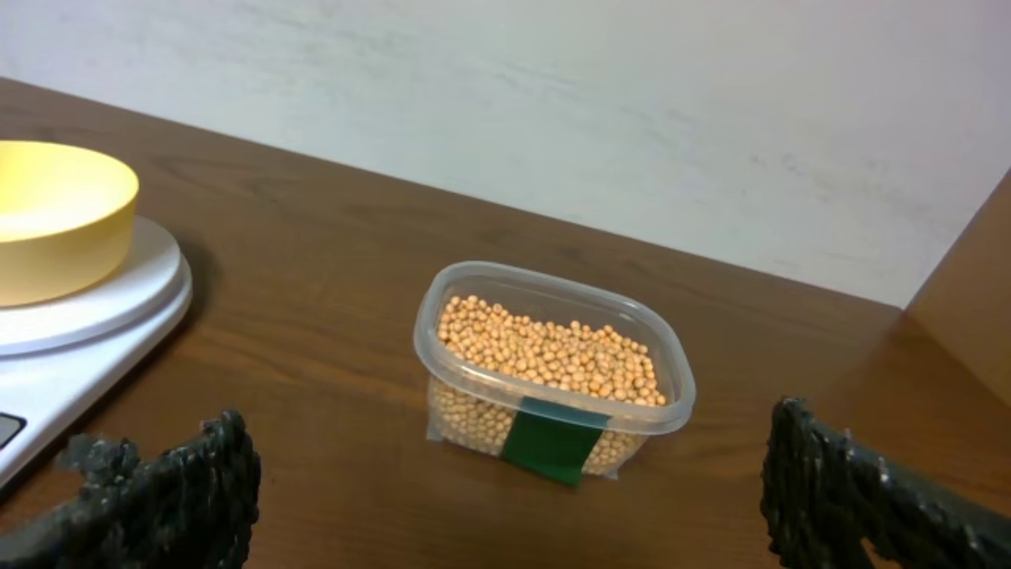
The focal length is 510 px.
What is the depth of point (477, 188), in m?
0.61
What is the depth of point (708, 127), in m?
0.57
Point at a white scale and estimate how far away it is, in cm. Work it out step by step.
Position in the image: (75, 339)
Endpoints: (34, 305), (109, 387)
Size in the image = sqrt((109 - 34)^2 + (387 - 305)^2) = 111 px
Physical size: about 5.5 cm
Distance = focal length * physical size / size in the image = 510 * 5.5 / 111 = 25.3 cm
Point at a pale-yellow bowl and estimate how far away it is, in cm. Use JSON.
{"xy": [68, 187], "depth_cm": 31.0}
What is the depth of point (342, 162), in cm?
60.3
